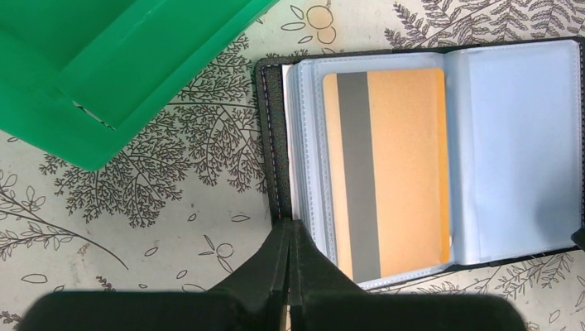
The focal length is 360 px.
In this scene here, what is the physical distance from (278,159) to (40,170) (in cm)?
9.0

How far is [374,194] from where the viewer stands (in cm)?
14.4

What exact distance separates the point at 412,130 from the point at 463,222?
49 mm

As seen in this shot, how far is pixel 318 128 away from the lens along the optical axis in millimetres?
138

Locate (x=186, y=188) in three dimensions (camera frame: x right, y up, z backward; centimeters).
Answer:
(-4.3, -0.9, -14.4)

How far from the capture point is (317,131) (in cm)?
13.8

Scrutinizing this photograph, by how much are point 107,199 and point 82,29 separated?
6.3 centimetres

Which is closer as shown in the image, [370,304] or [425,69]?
[370,304]

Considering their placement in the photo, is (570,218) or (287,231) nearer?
(287,231)

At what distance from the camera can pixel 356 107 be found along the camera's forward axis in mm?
139

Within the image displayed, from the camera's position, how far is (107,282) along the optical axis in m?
0.141

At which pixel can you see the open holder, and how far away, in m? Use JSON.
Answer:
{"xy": [515, 146], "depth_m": 0.158}

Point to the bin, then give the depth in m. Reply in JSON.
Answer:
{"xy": [109, 79], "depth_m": 0.099}

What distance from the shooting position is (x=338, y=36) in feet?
0.499

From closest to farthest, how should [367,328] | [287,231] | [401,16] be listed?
[367,328]
[287,231]
[401,16]

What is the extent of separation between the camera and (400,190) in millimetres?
147

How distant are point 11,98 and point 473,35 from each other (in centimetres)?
17.5

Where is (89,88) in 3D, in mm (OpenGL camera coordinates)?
(-55, 21, -97)

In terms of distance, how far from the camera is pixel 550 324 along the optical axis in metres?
0.185
